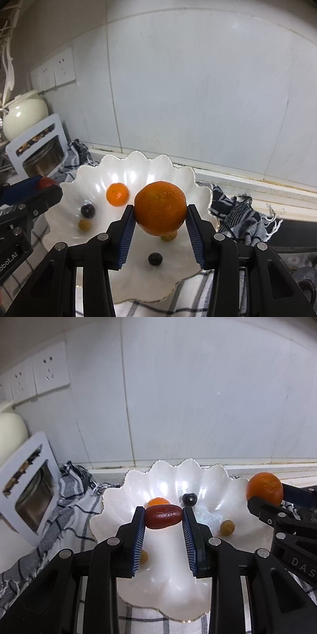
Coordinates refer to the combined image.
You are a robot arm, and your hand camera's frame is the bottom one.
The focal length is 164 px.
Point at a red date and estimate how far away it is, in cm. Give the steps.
Location: (162, 517)
Edge pixels: (163, 505), (164, 528)
Apparent size = sqrt((164 - 163)**2 + (528 - 505)**2) = 23 px
Actual size ~ 1.7 cm
Depth = focal length * actual size / apparent size = 164 * 1.7 / 23 = 12.1 cm
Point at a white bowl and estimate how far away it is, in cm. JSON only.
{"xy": [122, 493], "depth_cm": 27.8}
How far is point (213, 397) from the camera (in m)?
0.269
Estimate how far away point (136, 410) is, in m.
0.283
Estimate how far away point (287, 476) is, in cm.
36.3
